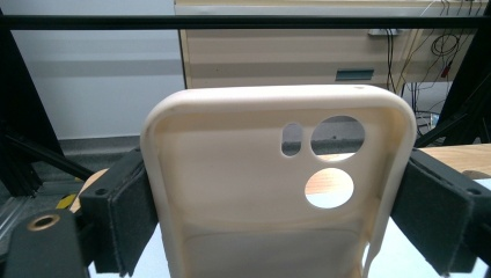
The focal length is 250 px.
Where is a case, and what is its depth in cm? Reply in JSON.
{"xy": [246, 228], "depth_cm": 8.8}
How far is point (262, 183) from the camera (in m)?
0.081
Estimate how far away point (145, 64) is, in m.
1.189
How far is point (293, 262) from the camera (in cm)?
9.5
